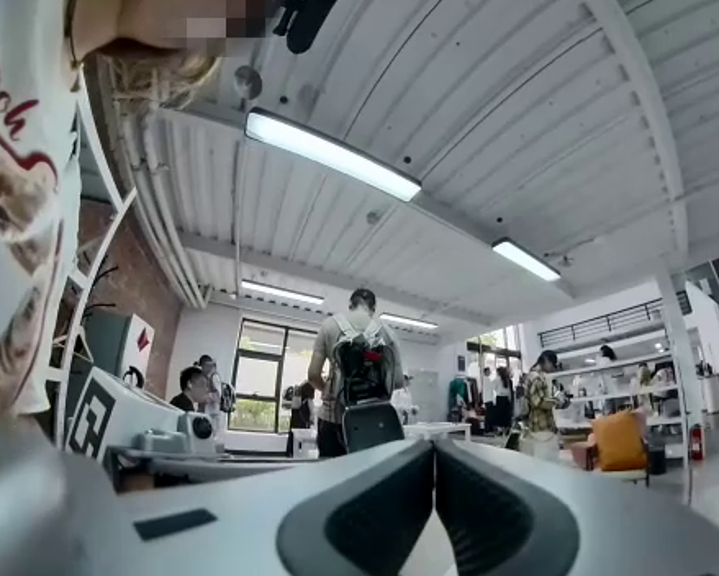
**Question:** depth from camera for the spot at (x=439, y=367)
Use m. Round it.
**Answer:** 5.25 meters

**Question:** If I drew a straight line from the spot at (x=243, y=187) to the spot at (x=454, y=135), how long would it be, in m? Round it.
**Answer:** 2.04 meters

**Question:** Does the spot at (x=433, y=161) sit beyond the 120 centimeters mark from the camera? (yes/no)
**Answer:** Yes

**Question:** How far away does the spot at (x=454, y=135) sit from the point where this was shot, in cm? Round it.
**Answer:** 168 centimeters

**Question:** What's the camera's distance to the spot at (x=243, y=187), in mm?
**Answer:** 2503 millimeters

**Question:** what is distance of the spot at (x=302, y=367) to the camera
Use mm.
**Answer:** 5348 millimeters

